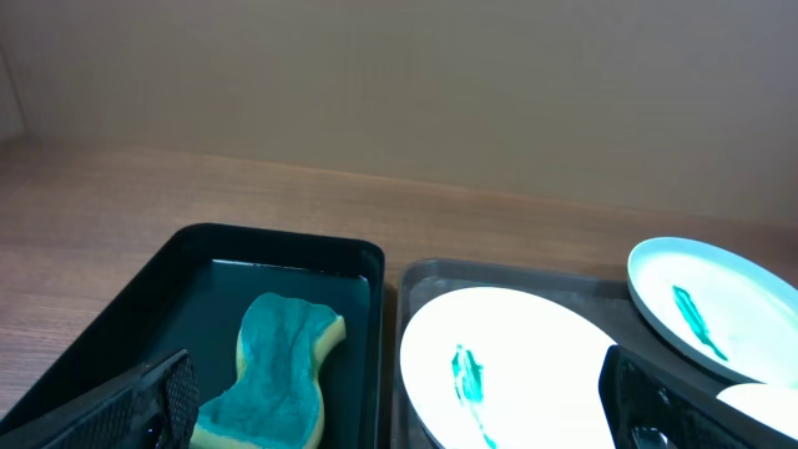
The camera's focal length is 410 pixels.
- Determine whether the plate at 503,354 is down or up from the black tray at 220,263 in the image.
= down
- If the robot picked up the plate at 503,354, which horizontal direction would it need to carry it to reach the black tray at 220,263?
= left
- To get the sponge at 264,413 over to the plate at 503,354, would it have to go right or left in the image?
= right
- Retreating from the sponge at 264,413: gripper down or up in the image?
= up
